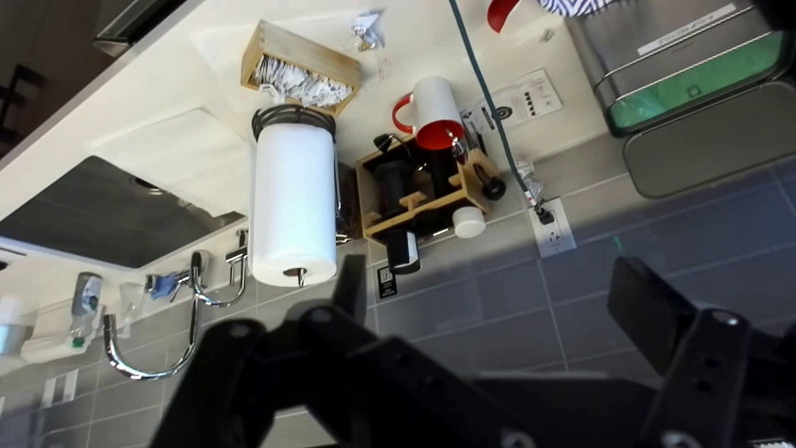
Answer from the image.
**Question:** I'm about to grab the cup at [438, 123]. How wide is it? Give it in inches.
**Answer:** 4.7 in

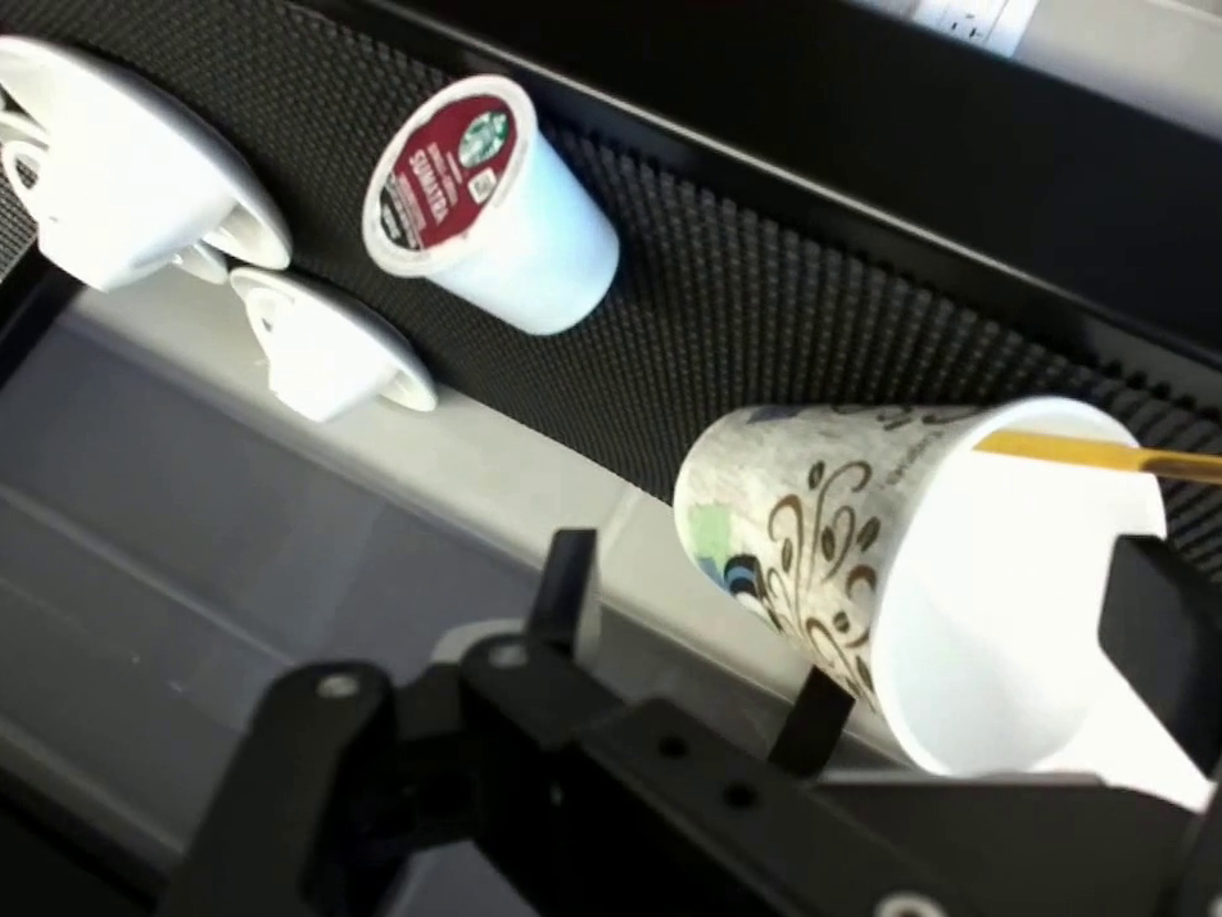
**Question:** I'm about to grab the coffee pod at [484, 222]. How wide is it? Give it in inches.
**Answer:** 1.8 in

